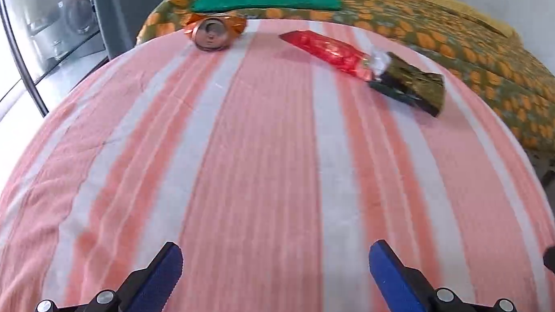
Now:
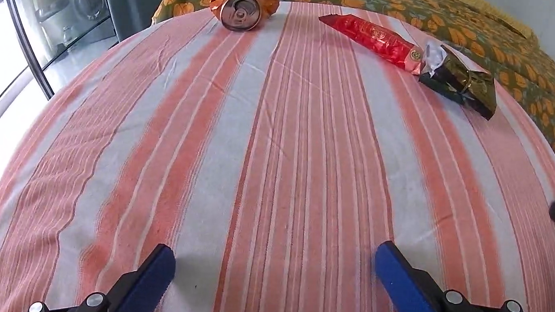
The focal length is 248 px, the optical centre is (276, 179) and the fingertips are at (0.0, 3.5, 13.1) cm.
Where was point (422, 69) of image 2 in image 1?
[372, 76]
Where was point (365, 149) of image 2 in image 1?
[302, 151]
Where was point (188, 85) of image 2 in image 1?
[164, 103]
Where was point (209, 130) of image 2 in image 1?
[178, 140]
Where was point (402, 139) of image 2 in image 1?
[340, 140]
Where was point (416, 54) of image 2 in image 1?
[367, 62]
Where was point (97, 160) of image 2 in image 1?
[89, 167]
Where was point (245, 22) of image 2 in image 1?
[215, 42]
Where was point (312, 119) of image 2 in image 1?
[262, 127]
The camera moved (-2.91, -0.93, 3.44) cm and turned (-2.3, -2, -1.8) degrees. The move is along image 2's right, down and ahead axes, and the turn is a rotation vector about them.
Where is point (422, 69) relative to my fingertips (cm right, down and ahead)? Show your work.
Same point in image 1: (372, 76)
Lens distortion: too large to triangulate
Depth ≈ 19.9 cm
Right of the camera ≈ 14.6 cm
Down from the camera ≈ -11.0 cm
From the fingertips = (right, down, depth) − fingertips = (14.6, -11.0, 19.9) − (0.0, 3.5, 13.1) = (14.6, -14.5, 6.8) cm
Between the fingers? no
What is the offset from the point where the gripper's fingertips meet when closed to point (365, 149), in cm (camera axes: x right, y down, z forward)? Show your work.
Same point in image 1: (302, 151)
Lens distortion: small
Without the rotation = (302, 151) rotated by (2.3, 2, 1.8) degrees = (312, 142)
Shift in x = 312 − 365 = -53 px
Pixels from centre = 312 − 276 = 36 px
Depth = (focal length × move right − pixels from centre × move ahead) / shift = (248 × (-2.91) − 36 × 3.44) / (-53) = (-721.68 − 123.84) / (-53) = -845.52 / (-53) = 16.0 cm
Right of the camera ≈ 6.0 cm
Down from the camera ≈ -2.1 cm
From the fingertips = (right, down, depth) − fingertips = (6.0, -2.1, 16.0) − (0.0, 3.5, 13.1) = (6.0, -5.6, 2.9) cm
Between the fingers? no
